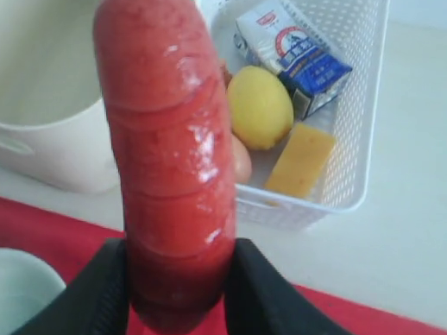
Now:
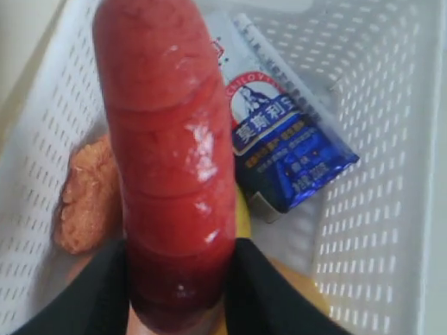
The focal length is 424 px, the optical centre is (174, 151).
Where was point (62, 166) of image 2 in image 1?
hidden
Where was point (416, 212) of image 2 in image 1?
[375, 72]
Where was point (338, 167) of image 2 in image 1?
[340, 72]
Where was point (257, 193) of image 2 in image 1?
[296, 90]
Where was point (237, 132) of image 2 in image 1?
[285, 57]
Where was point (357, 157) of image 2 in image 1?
[351, 67]
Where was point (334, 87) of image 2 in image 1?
[341, 44]
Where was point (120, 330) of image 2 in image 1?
on the gripper
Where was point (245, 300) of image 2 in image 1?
on the gripper
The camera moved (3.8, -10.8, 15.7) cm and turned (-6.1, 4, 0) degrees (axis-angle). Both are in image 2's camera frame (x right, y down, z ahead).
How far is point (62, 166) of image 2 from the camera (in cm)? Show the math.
In image 1: hidden, so can't triangulate
Depth ≈ 19.8 cm
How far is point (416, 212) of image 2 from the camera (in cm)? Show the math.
In image 1: (375, 72)
Lens distortion: small
Corrected for the turn = (375, 72) rotated by (6.1, -4, 0) degrees = (344, 27)
Disparity in y = 27 − 212 = -185 px
Pixels from centre = 27 − 151 = -124 px
Depth = (focal length × move down − pixels from centre × move ahead) / disparity = (424 × (-10.8) − (-124) × 15.7) / (-185) = (-4579.2 − (-1946.8)) / (-185) = -2632.4 / (-185) = 14.2 cm
